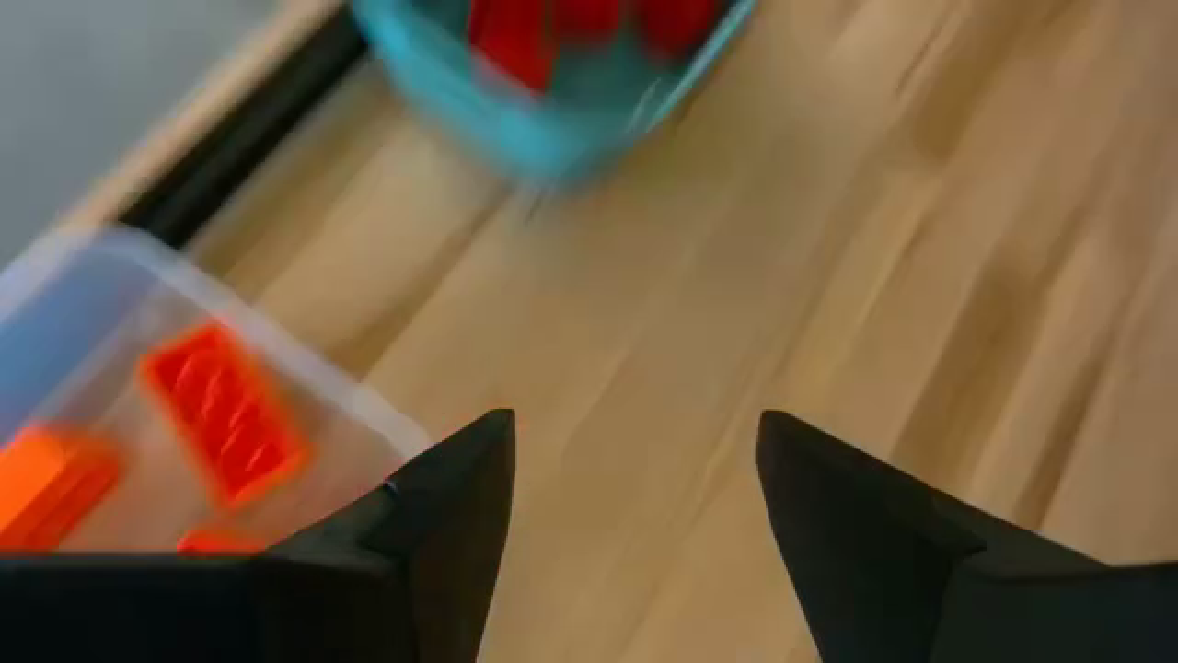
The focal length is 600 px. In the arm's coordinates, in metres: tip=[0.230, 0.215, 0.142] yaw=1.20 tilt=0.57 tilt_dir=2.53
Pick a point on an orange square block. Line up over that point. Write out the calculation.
Orange square block: at (59, 466)
Spot straight below the gripper: (565, 453)
Error right in the picture ≈ -0.181 m
Error up in the picture ≈ -0.005 m
Picture right, in the arm's axes = (cos(yaw), sin(yaw)) = (cos(1.20), sin(1.20)) = (0.362, 0.932)
Picture up, in the arm's axes = (-sin(yaw), cos(yaw)) = (-0.932, 0.362)
Move = error right * picture right + error up * picture up = -0.181 * (0.362, 0.932) + (-0.005) * (-0.932, 0.362) = (-0.061, -0.171) m
Target = tip + move = (0.230, 0.215) + (-0.061, -0.171) = (0.169, 0.044) m
Length of the move = sqrt((-0.061)^2 + (-0.171)^2) = 0.182 m
Lined up already (within 0.02 m)? 0.182 >= 0.02, so no
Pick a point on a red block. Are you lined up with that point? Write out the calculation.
Red block: at (207, 383)
Spot straight below the gripper: (565, 453)
Error right in the picture ≈ -0.137 m
Error up in the picture ≈ 0.025 m
Picture right, in the arm's axes = (cos(yaw), sin(yaw)) = (cos(1.20), sin(1.20)) = (0.362, 0.932)
Picture up, in the arm's axes = (-sin(yaw), cos(yaw)) = (-0.932, 0.362)
Move = error right * picture right + error up * picture up = -0.137 * (0.362, 0.932) + 0.025 * (-0.932, 0.362) = (-0.073, -0.119) m
Target = tip + move = (0.230, 0.215) + (-0.073, -0.119) = (0.157, 0.096) m
Length of the move = sqrt((-0.073)^2 + (-0.119)^2) = 0.140 m
Lined up (within 0.02 m)? 0.140 >= 0.02, so no
